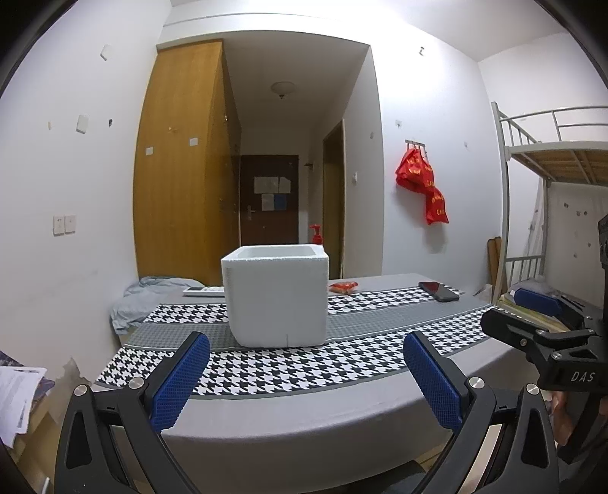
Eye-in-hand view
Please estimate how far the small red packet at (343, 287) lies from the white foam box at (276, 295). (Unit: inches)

It comes to 13.6 in.

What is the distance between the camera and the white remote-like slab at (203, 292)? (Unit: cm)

Estimated at 64.9 cm.

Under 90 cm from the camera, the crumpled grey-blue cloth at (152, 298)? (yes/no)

no

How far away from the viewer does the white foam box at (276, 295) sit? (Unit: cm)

37.5 cm, roughly.

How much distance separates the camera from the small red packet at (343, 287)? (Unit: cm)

The depth is 68.1 cm.

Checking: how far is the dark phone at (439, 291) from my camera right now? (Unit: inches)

I'd say 25.0 in.

